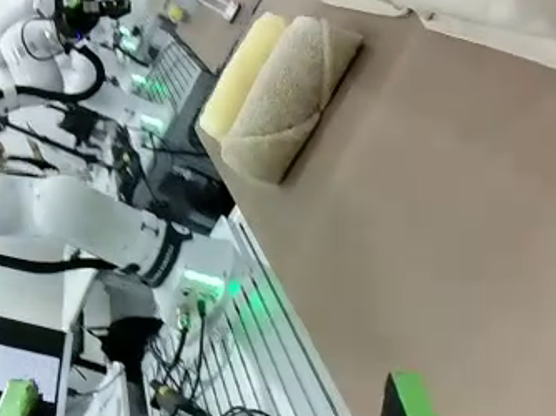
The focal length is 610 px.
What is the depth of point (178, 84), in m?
2.343
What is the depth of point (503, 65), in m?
0.462
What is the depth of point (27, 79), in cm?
118.8
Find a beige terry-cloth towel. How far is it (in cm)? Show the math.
Position in the image: (288, 99)
Edge pixels: (246, 175), (329, 23)
Size in the image = sqrt((329 - 246)^2 + (175 - 23)^2) = 173 px
Real size: about 20.8 cm
Distance from the camera = focal length * real size / size in the image = 610 * 20.8 / 173 = 73.3 cm
